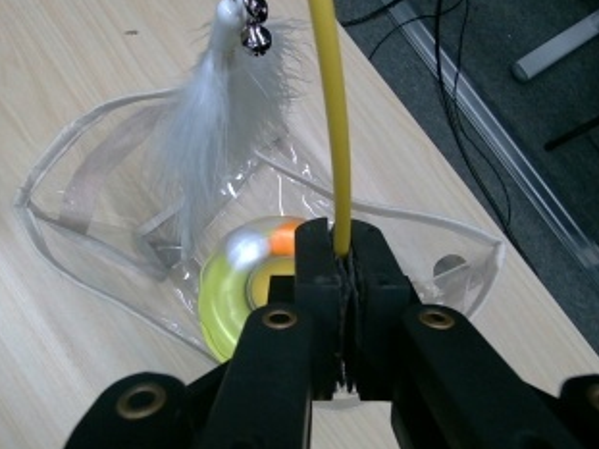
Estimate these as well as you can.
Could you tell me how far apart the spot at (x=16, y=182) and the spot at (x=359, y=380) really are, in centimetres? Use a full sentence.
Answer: The Euclidean distance from the spot at (x=16, y=182) to the spot at (x=359, y=380) measures 45.9 centimetres.
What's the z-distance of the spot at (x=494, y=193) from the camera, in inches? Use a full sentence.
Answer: From where the picture was taken, the spot at (x=494, y=193) is about 48.4 inches away.
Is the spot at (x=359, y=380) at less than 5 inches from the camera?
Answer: yes
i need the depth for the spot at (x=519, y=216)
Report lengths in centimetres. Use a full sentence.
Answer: In camera coordinates, the spot at (x=519, y=216) has a depth of 122.5 centimetres.
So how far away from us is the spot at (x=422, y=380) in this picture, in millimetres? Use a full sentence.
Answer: The spot at (x=422, y=380) is at a depth of 62 millimetres.
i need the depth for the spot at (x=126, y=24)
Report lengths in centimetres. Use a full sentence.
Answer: Measured from the camera, the spot at (x=126, y=24) is 47.5 centimetres away.
